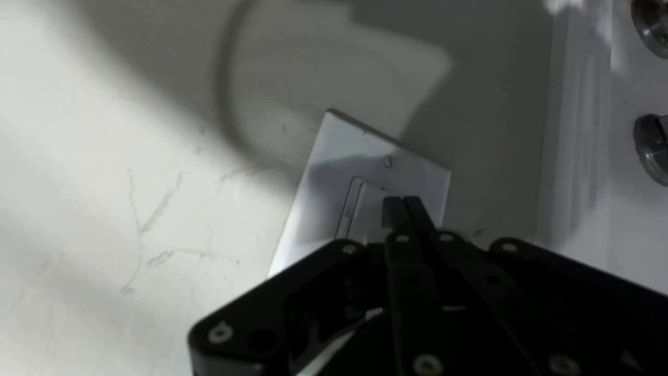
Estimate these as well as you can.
**Locate a wide flat rocker and estimate the distance from the camera (millimetres).**
(368, 209), 190 millimeters

**How far from the point at (337, 53) is the point at (555, 238)? A rough figure will do.**
169 millimeters

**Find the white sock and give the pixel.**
not in the image

